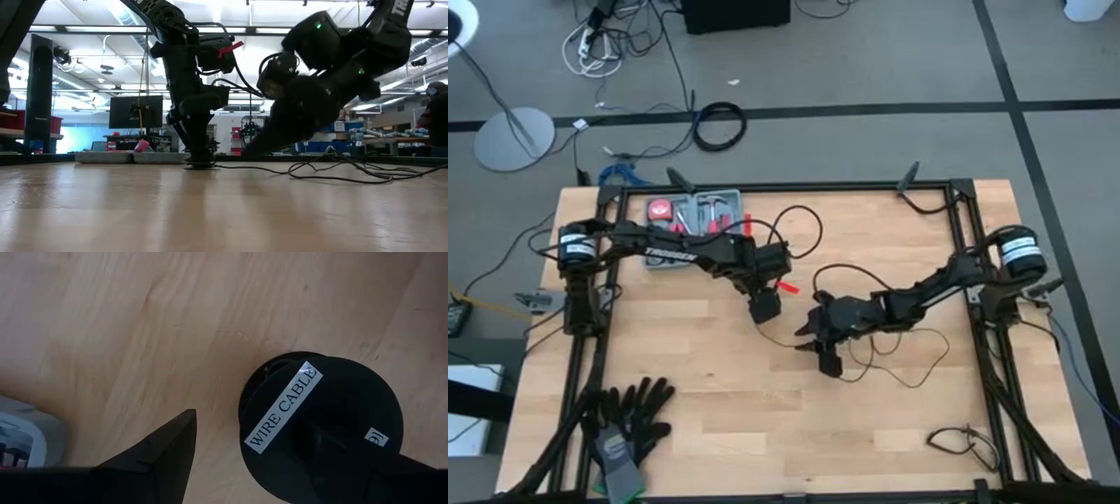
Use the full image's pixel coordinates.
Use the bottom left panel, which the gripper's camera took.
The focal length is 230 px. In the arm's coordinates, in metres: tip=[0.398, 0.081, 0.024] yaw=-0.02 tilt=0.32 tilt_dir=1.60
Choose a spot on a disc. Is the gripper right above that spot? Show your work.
Disc: pixel (322, 414)
Going straight down, the gripper lands at: (246, 419)
Offset right in the picture: about 0.031 m
Offset up in the picture: about 0.006 m
Picture right, in the arm's axes = (cos(yaw), sin(yaw)) = (cos(-0.02), sin(-0.02)) = (1.000, -0.020)
Picture up, in the arm's axes = (-sin(yaw), cos(yaw)) = (0.020, 1.000)
Move = offset right * picture right + offset up * picture up = 0.031 * (1.000, -0.020) + 0.006 * (0.020, 1.000) = (0.031, 0.005) m
New position = tip + move = (0.398, 0.081) + (0.031, 0.005) = (0.429, 0.086) m
Distance to move = sqrt(0.031^2 + 0.005^2) = 0.031 m
Lined up (within 0.02 m)? 0.031 >= 0.02, so no
